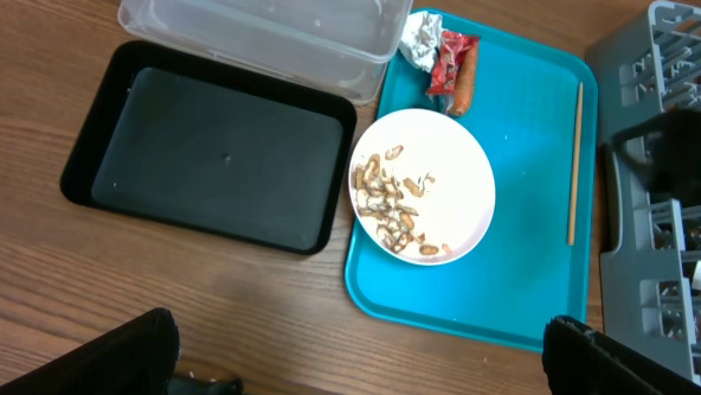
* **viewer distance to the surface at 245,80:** 455 millimeters
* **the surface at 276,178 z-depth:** 450 millimeters
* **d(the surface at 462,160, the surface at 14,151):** 497 millimeters
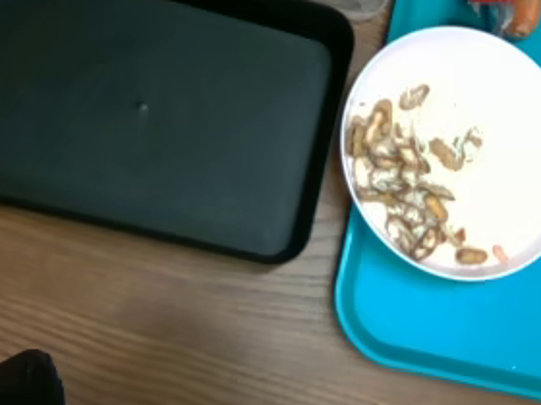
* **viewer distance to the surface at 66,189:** 446 millimeters
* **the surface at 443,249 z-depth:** 432 millimeters
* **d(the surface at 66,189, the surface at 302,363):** 197 millimeters
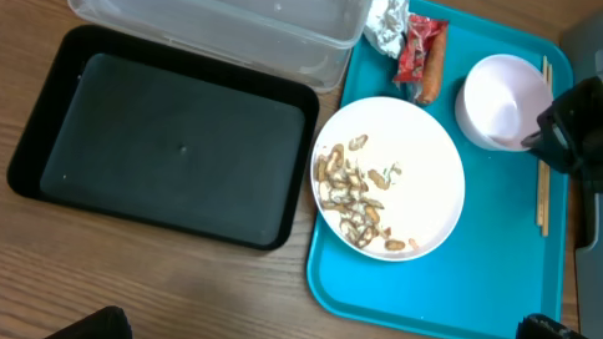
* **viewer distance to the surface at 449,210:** 453 millimeters
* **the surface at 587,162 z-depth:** 373 millimeters
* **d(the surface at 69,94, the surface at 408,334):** 448 millimeters
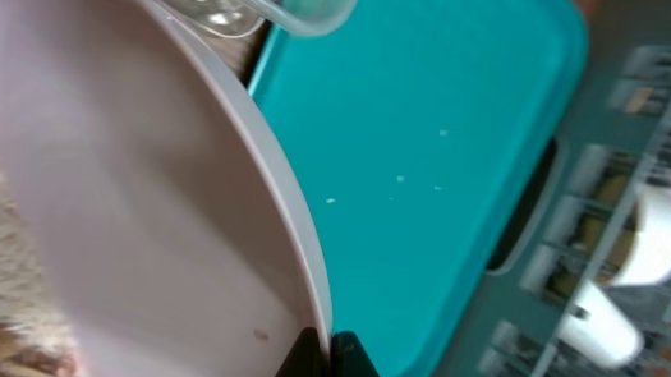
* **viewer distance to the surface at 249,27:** 246 millimeters
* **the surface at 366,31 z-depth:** 291 millimeters
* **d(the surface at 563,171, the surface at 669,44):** 136 millimeters
